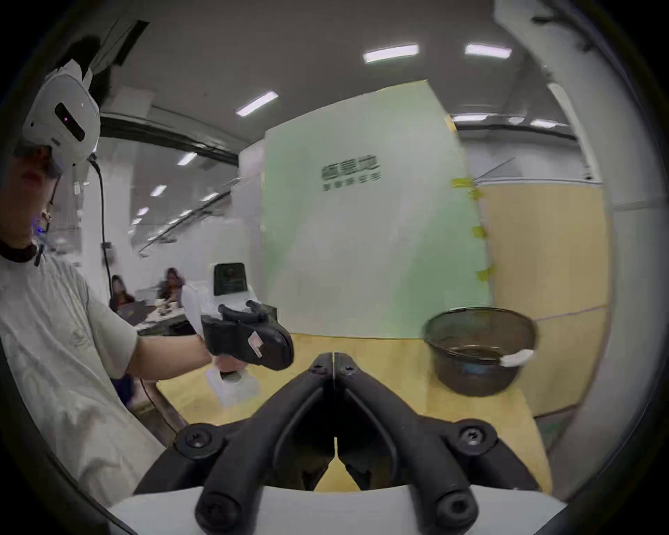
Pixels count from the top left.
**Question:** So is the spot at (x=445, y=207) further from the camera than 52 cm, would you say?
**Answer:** yep

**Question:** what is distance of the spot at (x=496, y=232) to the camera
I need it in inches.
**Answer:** 25.8 in, roughly.

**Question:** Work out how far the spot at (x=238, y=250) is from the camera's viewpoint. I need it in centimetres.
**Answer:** I'd estimate 101.7 cm.

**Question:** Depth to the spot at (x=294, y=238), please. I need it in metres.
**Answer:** I'd estimate 1.031 m.

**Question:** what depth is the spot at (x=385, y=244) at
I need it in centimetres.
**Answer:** The camera is 84.4 cm from the spot at (x=385, y=244).

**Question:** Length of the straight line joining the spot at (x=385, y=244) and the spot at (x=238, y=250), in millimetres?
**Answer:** Straight line: 775 mm.

